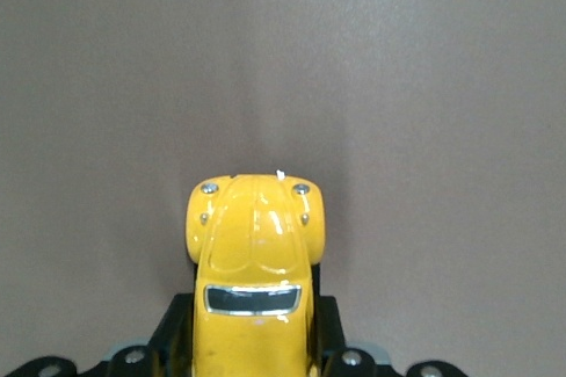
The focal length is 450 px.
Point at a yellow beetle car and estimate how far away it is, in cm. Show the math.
Position in the image: (254, 225)
Endpoints: (194, 303), (313, 303)
Size in the image = 313 - 194 = 119 px
Actual size ≈ 3.7 cm
Distance from the camera = focal length * actual size / size in the image = 450 * 3.7 / 119 = 14.0 cm
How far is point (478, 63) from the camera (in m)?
0.17
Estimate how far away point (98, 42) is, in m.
0.17
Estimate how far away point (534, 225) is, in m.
0.17
